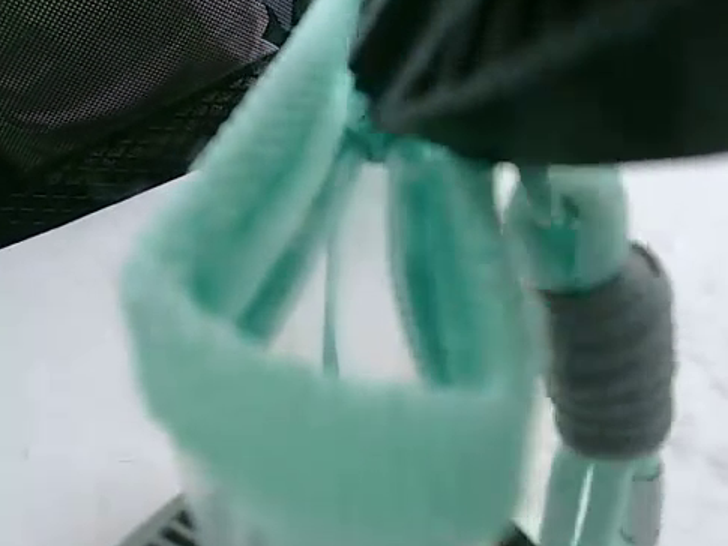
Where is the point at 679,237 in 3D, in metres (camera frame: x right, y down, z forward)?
(0.164, -0.018, 0.356)

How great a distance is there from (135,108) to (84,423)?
2.181ft

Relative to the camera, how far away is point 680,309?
319 mm

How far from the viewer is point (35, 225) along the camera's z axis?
755 millimetres

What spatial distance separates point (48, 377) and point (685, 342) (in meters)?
0.32

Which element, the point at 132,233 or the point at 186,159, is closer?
the point at 132,233

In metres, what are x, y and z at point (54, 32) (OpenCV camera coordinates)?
(-0.369, -0.286, 0.822)

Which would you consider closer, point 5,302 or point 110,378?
point 110,378

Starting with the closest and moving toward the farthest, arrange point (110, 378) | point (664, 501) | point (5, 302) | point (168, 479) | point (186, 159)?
point (664, 501)
point (168, 479)
point (110, 378)
point (5, 302)
point (186, 159)

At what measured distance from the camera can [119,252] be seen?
438 mm

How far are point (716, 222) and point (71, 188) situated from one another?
25.80 inches

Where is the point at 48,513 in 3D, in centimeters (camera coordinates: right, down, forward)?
(-13.8, 10.5, 29.3)

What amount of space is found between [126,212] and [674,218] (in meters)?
0.35

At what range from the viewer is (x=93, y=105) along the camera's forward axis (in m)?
0.89

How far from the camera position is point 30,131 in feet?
2.94

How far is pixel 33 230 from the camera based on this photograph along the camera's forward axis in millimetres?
755

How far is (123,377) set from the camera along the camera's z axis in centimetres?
34.9

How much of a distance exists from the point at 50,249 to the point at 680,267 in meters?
0.38

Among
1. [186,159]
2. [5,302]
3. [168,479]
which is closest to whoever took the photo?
[168,479]

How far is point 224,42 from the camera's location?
0.93 metres

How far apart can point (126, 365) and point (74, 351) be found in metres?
0.04

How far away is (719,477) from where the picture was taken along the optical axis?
0.827 ft

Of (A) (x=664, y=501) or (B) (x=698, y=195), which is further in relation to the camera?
(B) (x=698, y=195)
